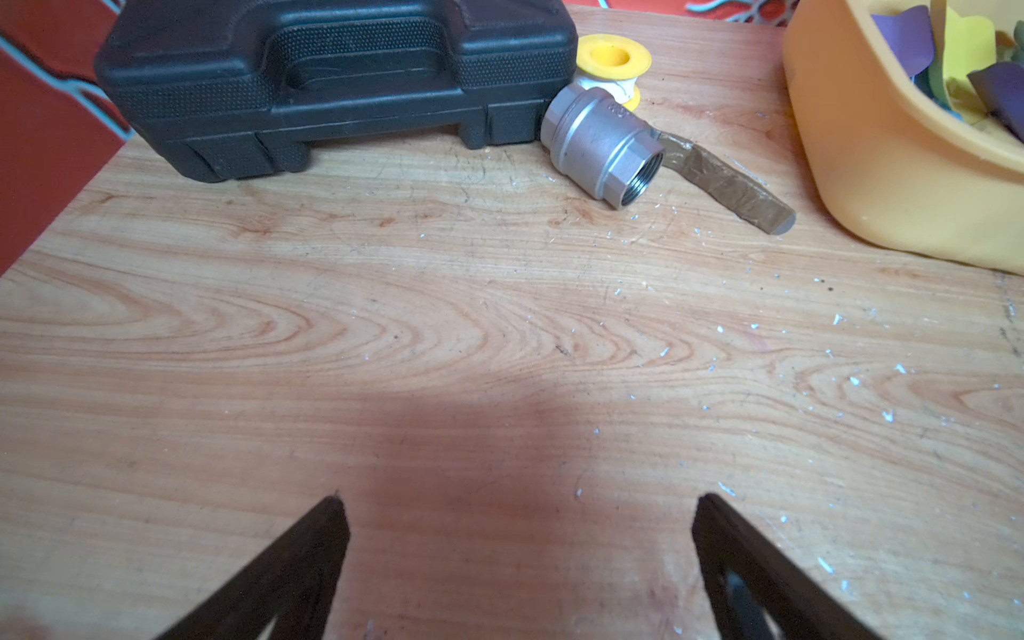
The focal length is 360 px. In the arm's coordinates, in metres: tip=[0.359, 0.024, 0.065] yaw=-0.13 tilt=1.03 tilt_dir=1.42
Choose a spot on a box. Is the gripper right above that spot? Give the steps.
Box: pixel (886, 182)
Spot straight below the gripper: (513, 523)
Error right in the image ≈ 0.183 m
Error up in the image ≈ 0.136 m
Image right, in the arm's axes = (cos(yaw), sin(yaw)) = (cos(-0.13), sin(-0.13)) = (0.992, -0.130)
Image up, in the arm's axes = (-sin(yaw), cos(yaw)) = (0.130, 0.992)
Move = error right × image right + error up × image up = 0.183 × (0.992, -0.130) + 0.136 × (0.130, 0.992) = (0.199, 0.111) m
Goal = tip + move = (0.359, 0.024) + (0.199, 0.111) = (0.558, 0.135) m
Distance to move = √(0.199² + 0.111²) = 0.228 m
Lined up (within 0.02 m)? 0.228 ≥ 0.02, so no
